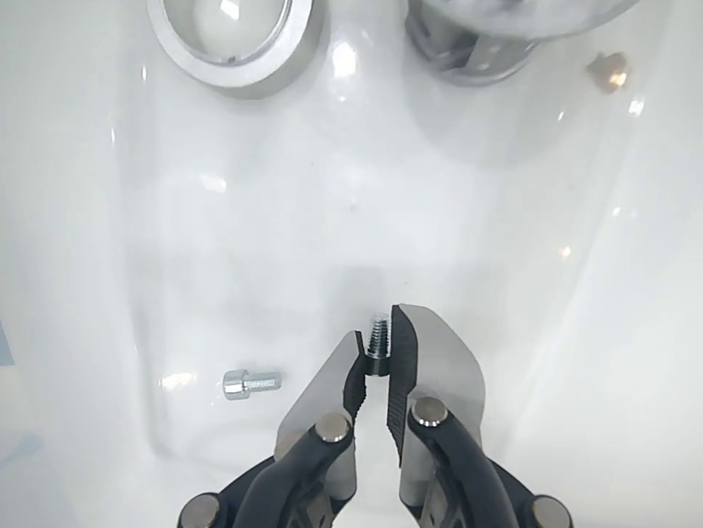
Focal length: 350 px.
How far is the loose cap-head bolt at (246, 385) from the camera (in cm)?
15.7
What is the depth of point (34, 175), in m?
0.126
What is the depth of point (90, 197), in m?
0.131
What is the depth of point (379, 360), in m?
0.115
